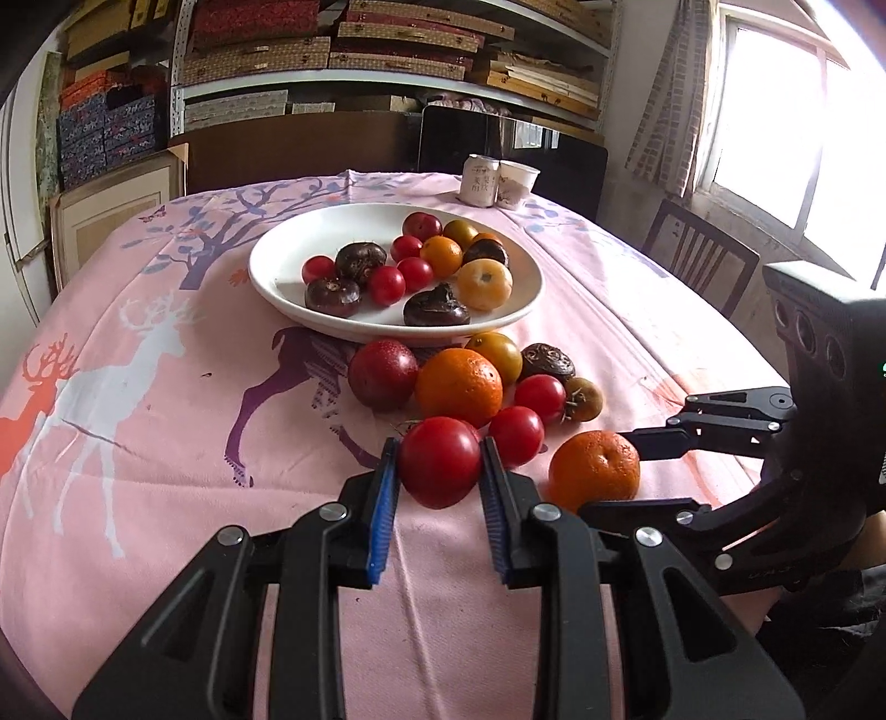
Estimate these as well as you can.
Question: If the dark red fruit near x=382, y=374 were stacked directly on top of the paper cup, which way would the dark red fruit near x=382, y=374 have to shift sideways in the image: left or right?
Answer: right

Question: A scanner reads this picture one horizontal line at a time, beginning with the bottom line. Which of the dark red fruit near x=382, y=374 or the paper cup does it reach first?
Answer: the dark red fruit

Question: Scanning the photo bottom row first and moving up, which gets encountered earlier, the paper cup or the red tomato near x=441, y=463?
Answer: the red tomato

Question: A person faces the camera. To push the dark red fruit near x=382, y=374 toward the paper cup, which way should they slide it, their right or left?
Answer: left

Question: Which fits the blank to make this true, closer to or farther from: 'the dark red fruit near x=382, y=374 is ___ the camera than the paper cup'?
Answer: closer to

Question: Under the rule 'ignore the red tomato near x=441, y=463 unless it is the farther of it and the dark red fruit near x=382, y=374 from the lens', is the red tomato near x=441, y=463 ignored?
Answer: yes

